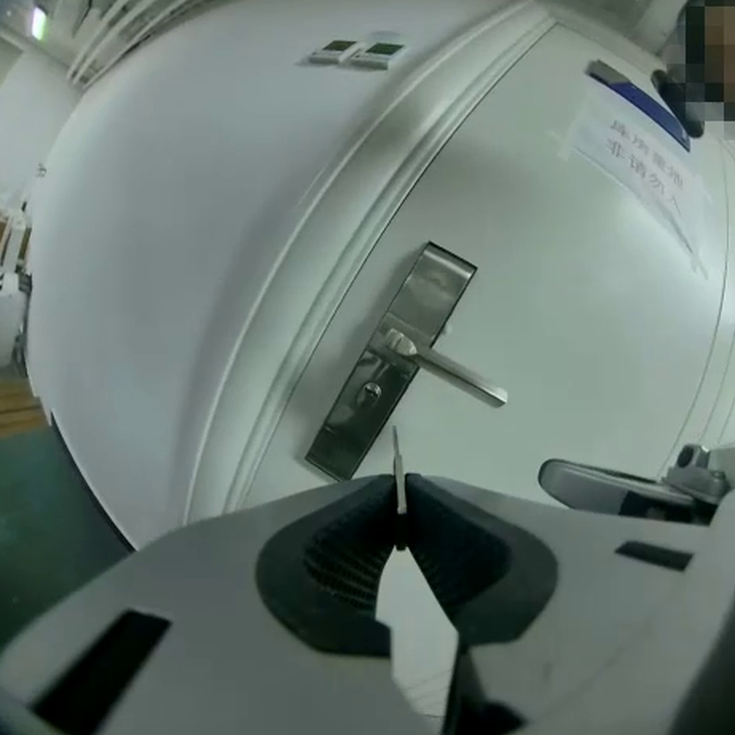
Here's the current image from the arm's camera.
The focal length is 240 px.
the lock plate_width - 0.07 m
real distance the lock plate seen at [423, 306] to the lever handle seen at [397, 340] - 0.07 m
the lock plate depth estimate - 0.28 m
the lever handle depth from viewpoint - 0.23 m
